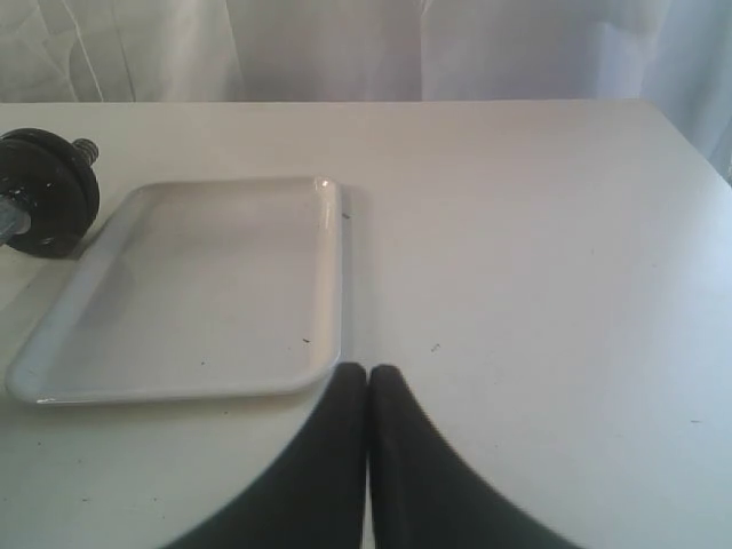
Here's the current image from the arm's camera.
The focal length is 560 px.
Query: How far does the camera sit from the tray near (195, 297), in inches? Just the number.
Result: 16.7
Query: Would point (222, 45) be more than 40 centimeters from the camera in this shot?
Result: yes
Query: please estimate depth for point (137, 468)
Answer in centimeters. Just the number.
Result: 30.3
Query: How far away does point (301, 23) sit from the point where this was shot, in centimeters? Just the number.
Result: 76.3
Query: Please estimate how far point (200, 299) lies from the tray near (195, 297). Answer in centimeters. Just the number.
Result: 0.5
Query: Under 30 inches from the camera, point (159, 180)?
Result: yes
